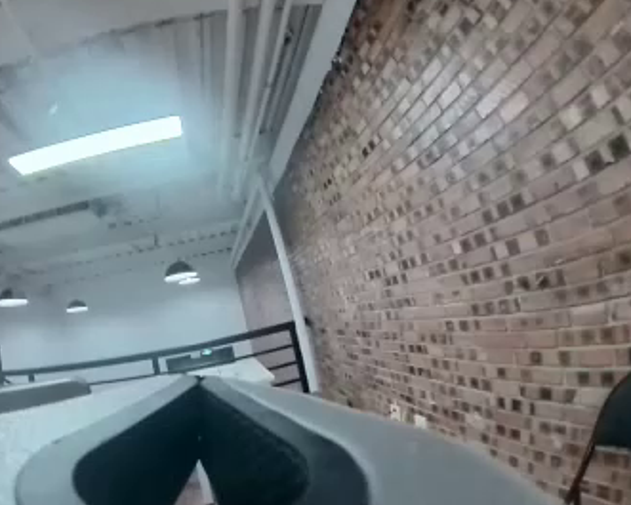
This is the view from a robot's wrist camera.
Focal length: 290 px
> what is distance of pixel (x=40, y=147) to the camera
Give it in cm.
110.7 cm from the camera.
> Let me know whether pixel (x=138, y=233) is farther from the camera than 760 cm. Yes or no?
No.
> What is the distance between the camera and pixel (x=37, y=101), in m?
I'd estimate 1.272 m.
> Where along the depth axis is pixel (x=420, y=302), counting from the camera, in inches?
57.1 in or so.
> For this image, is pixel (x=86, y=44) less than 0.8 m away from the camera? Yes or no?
No.
